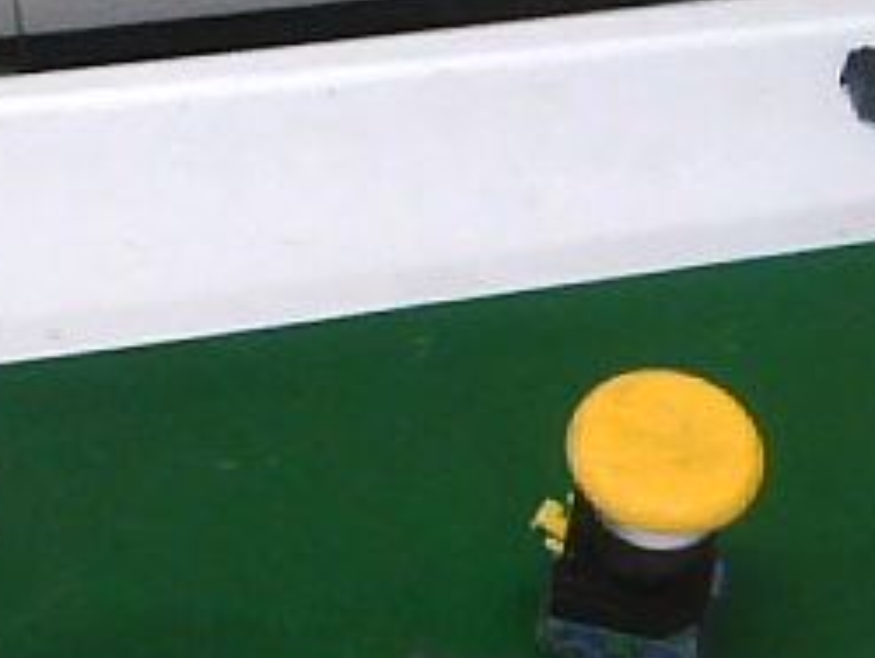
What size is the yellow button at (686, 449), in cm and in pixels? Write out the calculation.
Actual size ≈ 3.8 cm
Endpoints: (568, 449), (764, 449)
Size in pixels = 764 - 568 = 196 px
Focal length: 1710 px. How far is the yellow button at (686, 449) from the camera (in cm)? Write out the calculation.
Depth = focal length · actual size / size in pixels = 1710 · 3.8 / 196 = 33.2 cm
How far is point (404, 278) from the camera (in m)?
0.54
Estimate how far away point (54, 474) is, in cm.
41.0
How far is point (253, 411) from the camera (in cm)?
42.2
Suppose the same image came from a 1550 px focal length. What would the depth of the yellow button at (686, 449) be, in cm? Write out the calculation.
Depth = focal length · actual size / size in pixels = 1550 · 3.8 / 196 = 30.1 cm
